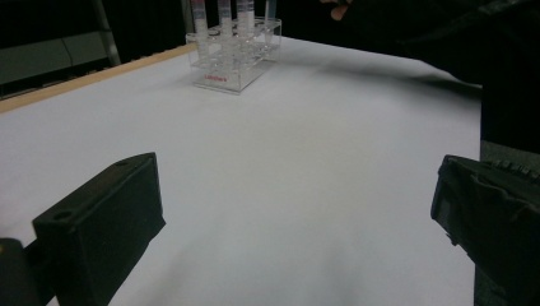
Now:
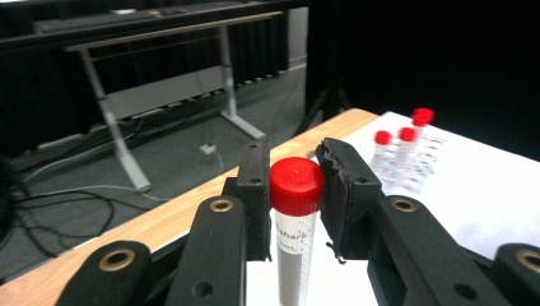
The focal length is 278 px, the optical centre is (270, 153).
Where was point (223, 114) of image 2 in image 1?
hidden
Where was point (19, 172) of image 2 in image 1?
out of view
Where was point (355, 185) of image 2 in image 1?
on the gripper
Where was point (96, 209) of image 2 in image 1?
out of view
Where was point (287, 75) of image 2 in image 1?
hidden
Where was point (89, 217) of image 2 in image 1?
out of view
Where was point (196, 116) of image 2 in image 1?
hidden
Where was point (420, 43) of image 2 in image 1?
out of view
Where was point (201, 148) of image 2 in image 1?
hidden
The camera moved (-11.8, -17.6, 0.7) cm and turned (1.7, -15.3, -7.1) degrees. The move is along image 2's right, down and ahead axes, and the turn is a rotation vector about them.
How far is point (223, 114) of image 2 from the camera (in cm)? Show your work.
In image 1: hidden, so can't triangulate
Depth ≈ 202.3 cm
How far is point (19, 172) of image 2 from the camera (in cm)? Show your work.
In image 1: out of view, so can't triangulate
Depth ≈ 155.5 cm
